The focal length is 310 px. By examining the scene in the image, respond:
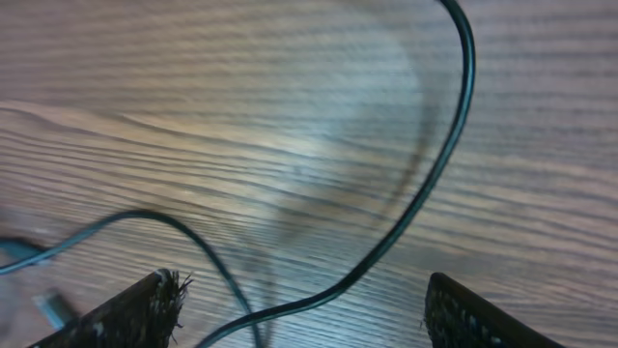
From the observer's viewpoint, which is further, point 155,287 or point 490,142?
point 490,142

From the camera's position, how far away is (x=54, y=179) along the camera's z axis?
20.6 centimetres

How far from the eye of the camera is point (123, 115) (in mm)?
195

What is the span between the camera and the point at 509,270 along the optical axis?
16.4 centimetres

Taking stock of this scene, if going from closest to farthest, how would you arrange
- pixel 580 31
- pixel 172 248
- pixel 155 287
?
1. pixel 155 287
2. pixel 580 31
3. pixel 172 248

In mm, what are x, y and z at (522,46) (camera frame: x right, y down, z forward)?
(109, -63, 156)

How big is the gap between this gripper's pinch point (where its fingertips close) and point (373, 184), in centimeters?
9.1

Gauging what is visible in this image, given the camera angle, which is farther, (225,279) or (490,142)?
(225,279)

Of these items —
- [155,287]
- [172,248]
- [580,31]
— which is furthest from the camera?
[172,248]

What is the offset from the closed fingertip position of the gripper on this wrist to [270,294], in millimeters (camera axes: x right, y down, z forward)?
(-21, 38, 92)

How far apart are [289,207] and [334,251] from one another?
0.119 ft

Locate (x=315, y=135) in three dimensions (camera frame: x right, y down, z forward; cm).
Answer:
(0.5, -2.1, 17.6)

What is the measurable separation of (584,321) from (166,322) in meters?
0.200

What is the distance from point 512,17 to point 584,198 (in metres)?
0.098

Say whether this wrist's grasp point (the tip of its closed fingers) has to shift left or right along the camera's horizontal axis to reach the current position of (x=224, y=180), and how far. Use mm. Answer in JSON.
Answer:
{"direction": "left", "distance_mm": 48}

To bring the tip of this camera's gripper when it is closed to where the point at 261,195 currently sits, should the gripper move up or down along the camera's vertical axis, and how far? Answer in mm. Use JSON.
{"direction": "up", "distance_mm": 21}

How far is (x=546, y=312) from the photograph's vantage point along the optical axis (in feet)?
0.535

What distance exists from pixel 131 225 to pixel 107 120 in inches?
2.69

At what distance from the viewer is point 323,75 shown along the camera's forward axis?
17.3 centimetres

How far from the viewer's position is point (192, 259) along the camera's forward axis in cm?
19.4

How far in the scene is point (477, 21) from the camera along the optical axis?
159 millimetres

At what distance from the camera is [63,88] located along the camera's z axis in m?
0.200

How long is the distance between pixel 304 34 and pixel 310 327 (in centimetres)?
16.8

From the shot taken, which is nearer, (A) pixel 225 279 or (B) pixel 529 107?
(B) pixel 529 107

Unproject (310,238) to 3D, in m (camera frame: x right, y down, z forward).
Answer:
(0.002, 0.038, 0.181)

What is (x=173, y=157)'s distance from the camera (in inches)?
7.52

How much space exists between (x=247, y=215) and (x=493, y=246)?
0.136 meters
